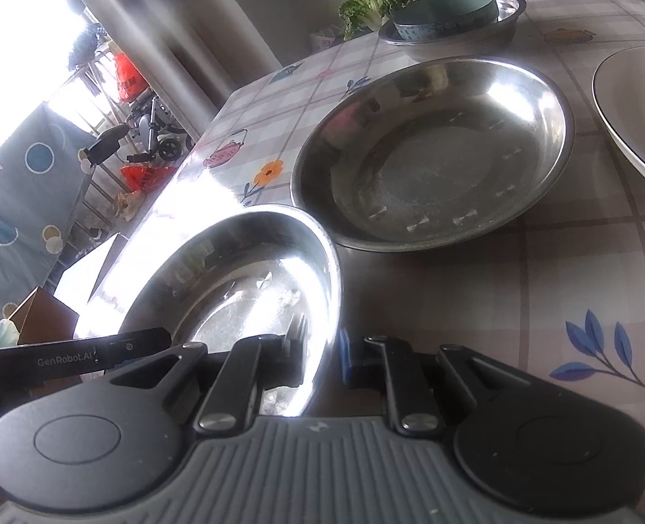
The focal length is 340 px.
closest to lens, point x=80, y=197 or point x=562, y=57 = point x=562, y=57
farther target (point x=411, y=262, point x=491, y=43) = point x=491, y=43
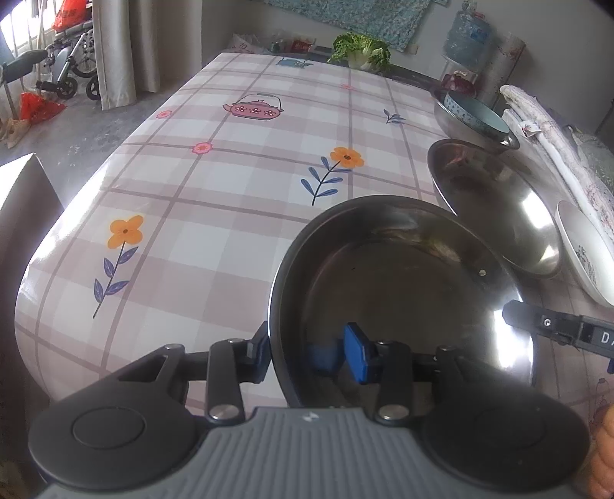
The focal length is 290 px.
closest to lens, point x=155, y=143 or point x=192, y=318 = point x=192, y=318
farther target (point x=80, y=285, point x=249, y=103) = point x=249, y=103
